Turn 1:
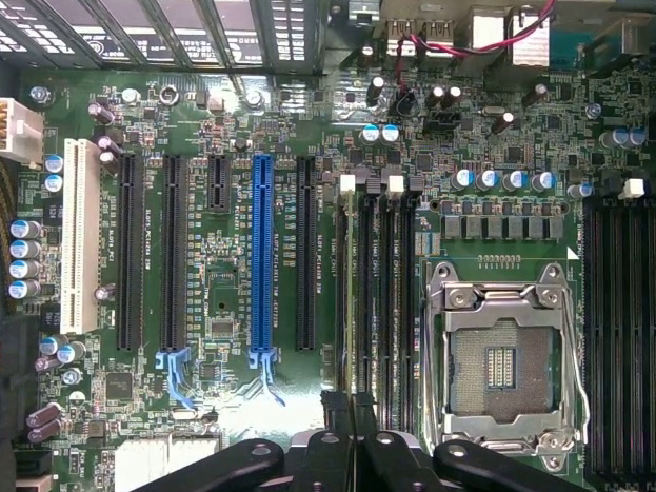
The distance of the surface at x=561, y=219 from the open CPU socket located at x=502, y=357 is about three inches.
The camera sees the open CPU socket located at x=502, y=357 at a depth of eight inches.
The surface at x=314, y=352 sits eight inches from the camera.
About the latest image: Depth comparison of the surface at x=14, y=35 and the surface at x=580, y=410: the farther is the surface at x=580, y=410.
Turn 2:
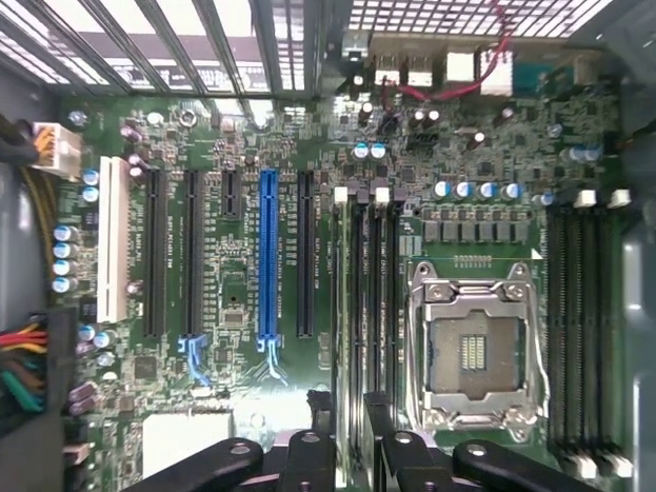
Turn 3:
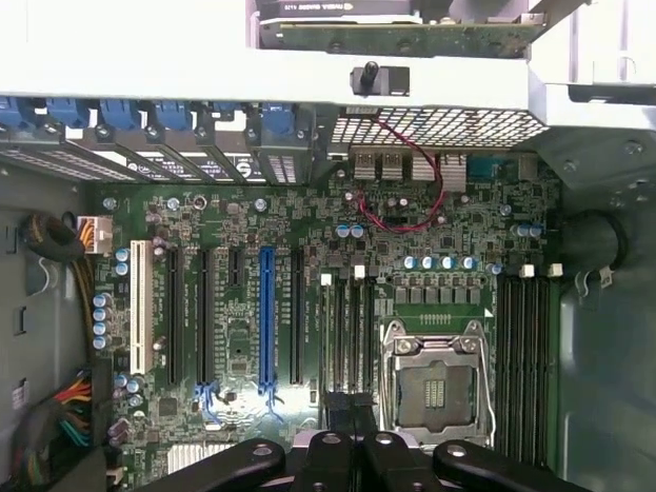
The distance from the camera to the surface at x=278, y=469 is four inches.
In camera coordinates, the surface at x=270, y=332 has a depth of eleven inches.
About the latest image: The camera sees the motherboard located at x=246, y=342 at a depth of eleven inches.
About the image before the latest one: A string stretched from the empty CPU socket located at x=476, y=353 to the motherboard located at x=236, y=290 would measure six inches.
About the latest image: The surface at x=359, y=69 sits five inches from the camera.
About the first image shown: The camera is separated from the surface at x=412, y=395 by eight inches.
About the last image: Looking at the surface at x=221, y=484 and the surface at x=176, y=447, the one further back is the surface at x=176, y=447.
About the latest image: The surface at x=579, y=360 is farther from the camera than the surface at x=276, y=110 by five inches.
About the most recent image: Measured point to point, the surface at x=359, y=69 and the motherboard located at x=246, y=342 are eight inches apart.
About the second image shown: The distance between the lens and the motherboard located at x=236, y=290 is nine inches.
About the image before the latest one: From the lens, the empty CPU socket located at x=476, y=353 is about nine inches away.
